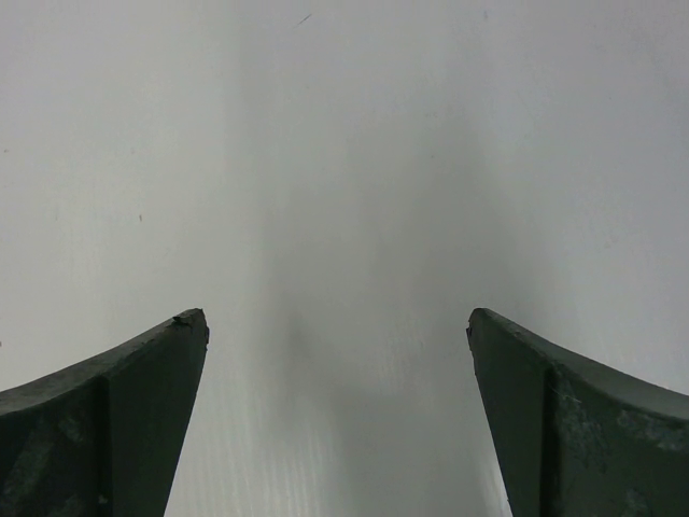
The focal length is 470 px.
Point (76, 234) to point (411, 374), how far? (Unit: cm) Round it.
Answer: 22 cm.
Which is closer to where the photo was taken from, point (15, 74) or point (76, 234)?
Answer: Point (76, 234).
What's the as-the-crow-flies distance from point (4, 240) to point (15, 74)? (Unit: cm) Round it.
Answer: 13 cm.
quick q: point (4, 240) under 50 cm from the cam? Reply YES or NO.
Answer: YES.
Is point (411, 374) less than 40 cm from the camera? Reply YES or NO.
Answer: YES.
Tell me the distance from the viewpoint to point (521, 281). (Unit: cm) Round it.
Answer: 23 cm.
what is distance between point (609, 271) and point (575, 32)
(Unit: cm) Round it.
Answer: 13 cm.
